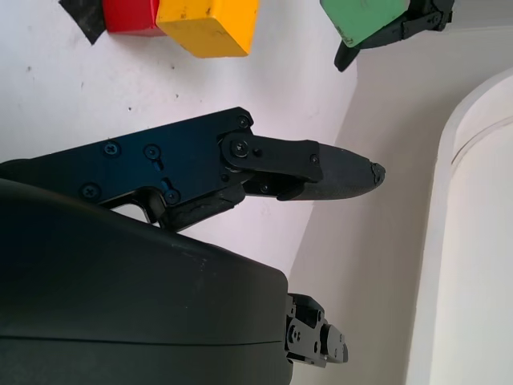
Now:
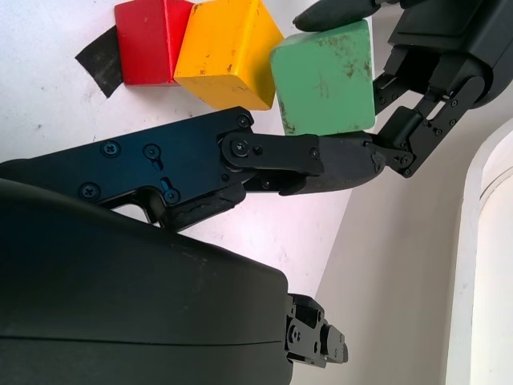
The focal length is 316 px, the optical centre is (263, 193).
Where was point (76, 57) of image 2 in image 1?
[60, 2]
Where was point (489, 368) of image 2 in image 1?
[454, 311]
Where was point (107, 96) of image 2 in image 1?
[92, 43]
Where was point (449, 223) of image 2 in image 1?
[424, 184]
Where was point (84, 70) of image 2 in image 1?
[68, 16]
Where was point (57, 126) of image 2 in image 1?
[46, 69]
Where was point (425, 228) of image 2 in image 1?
[402, 189]
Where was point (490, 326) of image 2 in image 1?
[457, 275]
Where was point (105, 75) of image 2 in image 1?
[88, 22]
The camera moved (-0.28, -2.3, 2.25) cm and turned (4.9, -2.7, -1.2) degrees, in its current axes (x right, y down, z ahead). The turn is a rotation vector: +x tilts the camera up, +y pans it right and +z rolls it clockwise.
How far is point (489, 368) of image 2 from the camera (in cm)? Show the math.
In image 1: (454, 311)
Lens distortion: small
With the camera's turn undone = (454, 311) rotated by (-4.9, 2.7, 1.2) degrees = (480, 352)
Disparity in y = 352 - 368 = -16 px
Pixels from centre = 352 - 193 = 159 px
Depth = (focal length · move down - pixels from centre · move ahead) / disparity = (316 · (-2.3) - 159 · 2.25) / (-16) = (-726.8 - 357.75) / (-16) = -1084.55 / (-16) = 67.8 cm
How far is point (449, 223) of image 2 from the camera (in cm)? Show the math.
In image 1: (424, 184)
Lens distortion: small
With the camera's turn undone = (424, 184) rotated by (-4.9, 2.7, 1.2) degrees = (443, 215)
Disparity in y = 215 - 223 = -8 px, too small to triangulate
Depth by eye ≈ 91.9 cm
